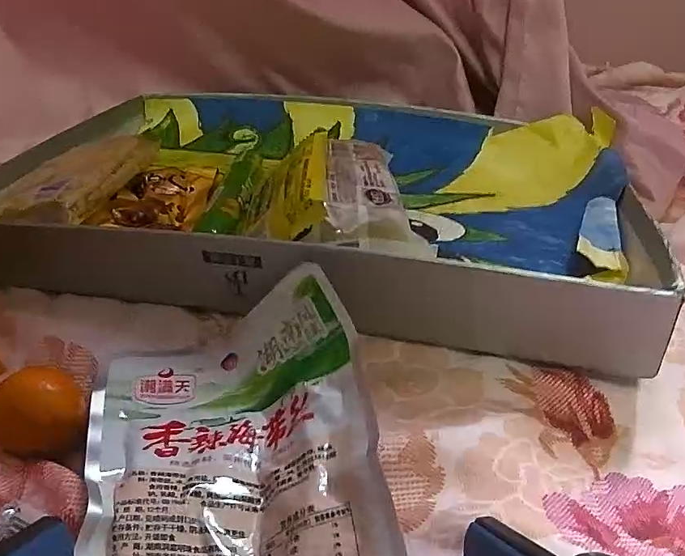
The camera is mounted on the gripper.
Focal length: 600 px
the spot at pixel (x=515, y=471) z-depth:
7 inches.
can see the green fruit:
False.
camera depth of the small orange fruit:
7 inches.
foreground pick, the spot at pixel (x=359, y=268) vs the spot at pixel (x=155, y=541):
The spot at pixel (x=155, y=541).
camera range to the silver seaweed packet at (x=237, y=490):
6 inches.
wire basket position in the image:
Not in this picture.
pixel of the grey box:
(x=423, y=303)
